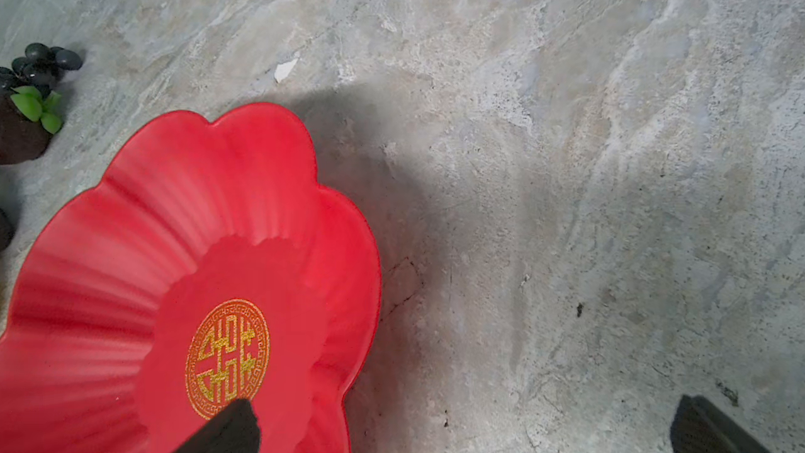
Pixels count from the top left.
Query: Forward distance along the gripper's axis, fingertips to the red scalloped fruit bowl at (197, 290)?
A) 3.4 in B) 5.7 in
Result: B
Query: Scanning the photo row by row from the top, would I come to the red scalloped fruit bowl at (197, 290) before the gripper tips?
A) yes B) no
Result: A
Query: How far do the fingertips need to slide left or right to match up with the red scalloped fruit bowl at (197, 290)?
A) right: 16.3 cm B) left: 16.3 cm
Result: B
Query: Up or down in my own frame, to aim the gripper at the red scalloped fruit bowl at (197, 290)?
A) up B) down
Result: B
